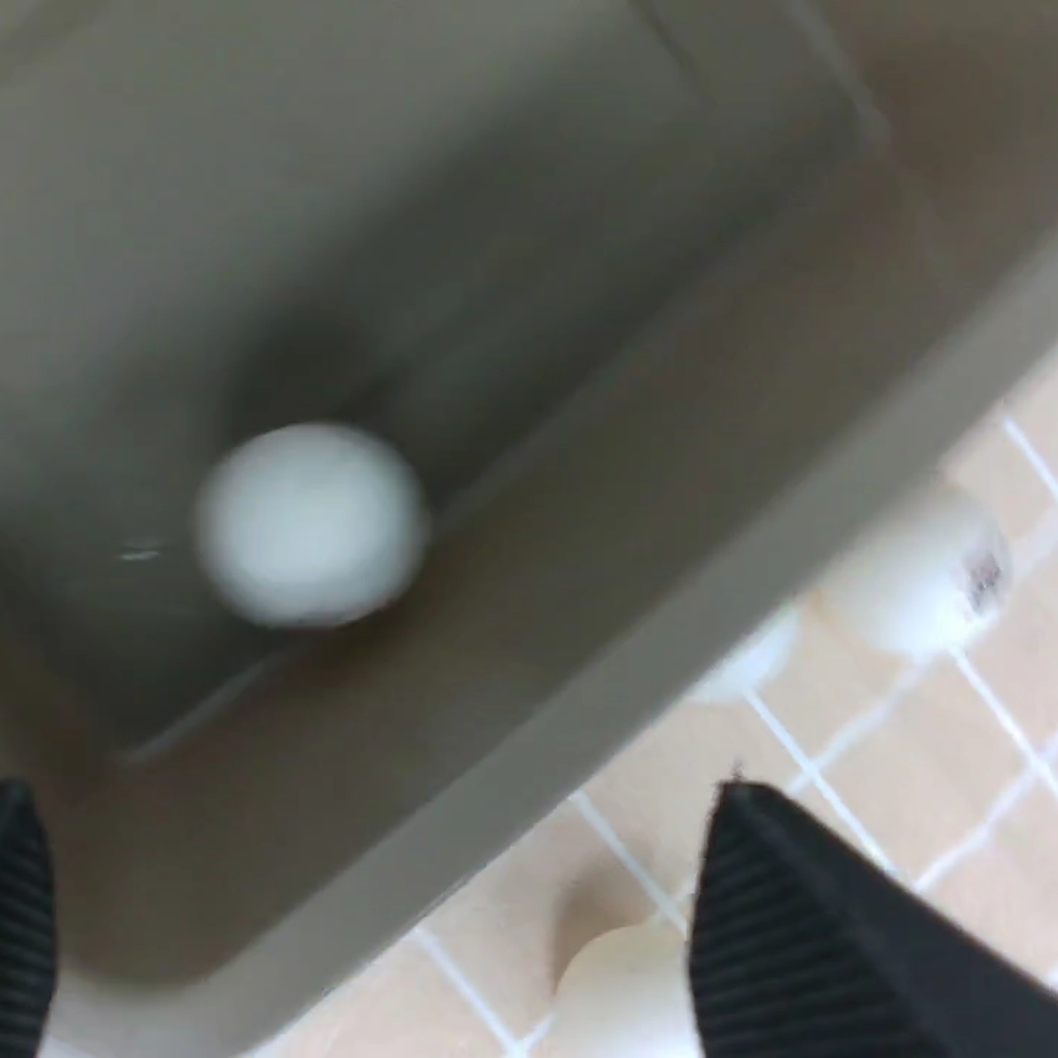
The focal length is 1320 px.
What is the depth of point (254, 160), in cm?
29.0
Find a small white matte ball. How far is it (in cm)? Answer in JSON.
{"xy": [916, 585], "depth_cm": 28.6}
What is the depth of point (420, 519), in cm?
29.9
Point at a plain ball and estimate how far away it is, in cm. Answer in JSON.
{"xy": [309, 512], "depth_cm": 25.9}
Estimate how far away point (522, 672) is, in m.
0.228
